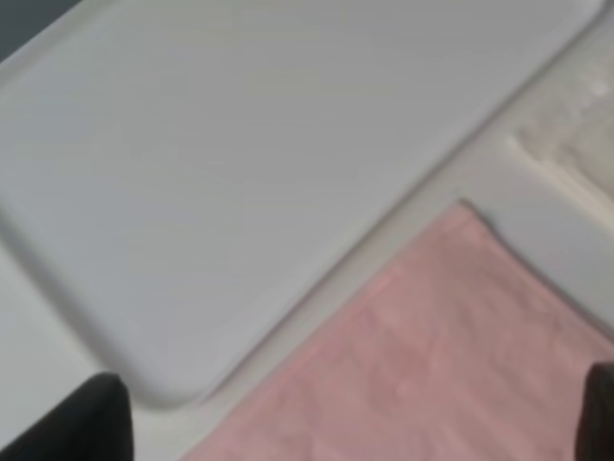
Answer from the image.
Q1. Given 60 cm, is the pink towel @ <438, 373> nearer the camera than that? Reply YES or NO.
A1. YES

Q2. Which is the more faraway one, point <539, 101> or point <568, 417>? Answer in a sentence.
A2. I'd go with point <539, 101>.

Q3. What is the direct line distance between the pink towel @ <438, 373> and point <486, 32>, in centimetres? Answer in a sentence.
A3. My estimate is 21.5 cm.

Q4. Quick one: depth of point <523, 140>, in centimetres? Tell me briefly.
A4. 40.6 cm, roughly.

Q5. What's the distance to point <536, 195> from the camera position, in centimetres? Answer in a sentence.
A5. Point <536, 195> sits about 39.1 cm away.

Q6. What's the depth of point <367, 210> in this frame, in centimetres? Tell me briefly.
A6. Somewhere near 40.0 cm.

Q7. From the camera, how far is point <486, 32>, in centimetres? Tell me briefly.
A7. About 44.1 cm from the camera.

